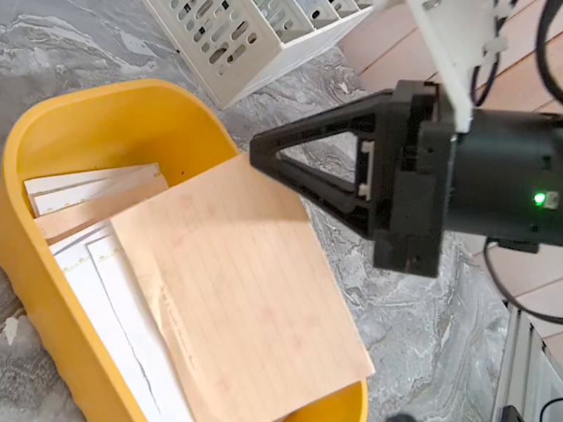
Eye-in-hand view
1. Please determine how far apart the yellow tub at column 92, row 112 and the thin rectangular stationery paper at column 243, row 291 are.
Straight line: 0.128 m.
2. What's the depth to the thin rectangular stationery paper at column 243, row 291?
Around 0.276 m.
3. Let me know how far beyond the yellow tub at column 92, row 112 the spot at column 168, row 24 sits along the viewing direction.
Something like 0.161 m.
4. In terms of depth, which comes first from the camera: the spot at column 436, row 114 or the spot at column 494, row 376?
The spot at column 436, row 114 is closer to the camera.
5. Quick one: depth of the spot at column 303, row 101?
Maybe 0.567 m.
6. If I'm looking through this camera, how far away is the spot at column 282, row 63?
Estimated at 0.441 m.
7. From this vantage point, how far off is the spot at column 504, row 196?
Its depth is about 0.214 m.
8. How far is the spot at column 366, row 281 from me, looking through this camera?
I'd estimate 0.500 m.
